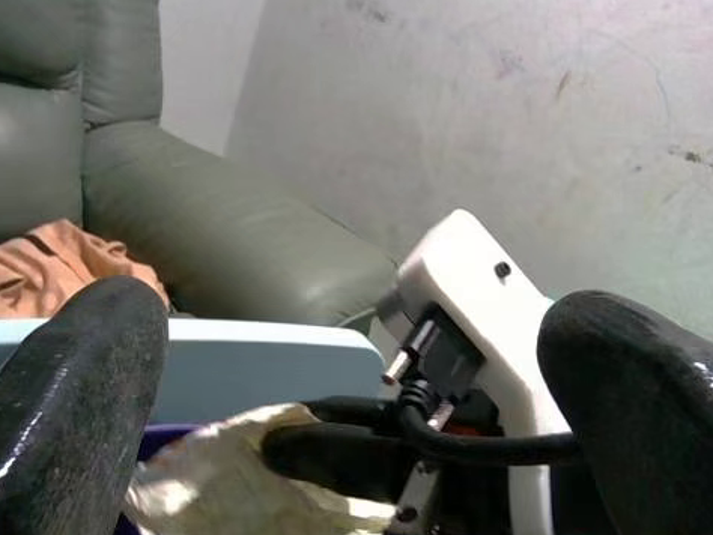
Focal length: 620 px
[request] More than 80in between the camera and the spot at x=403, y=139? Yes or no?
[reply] No
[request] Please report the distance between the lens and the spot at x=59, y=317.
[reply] Somewhere near 7.8cm.
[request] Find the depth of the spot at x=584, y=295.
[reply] It's 10.2cm away.
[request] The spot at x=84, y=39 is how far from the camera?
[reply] 90.9cm or so.
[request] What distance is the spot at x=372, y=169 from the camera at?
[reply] Maybe 120.1cm.
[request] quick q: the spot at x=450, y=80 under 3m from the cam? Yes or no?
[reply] Yes
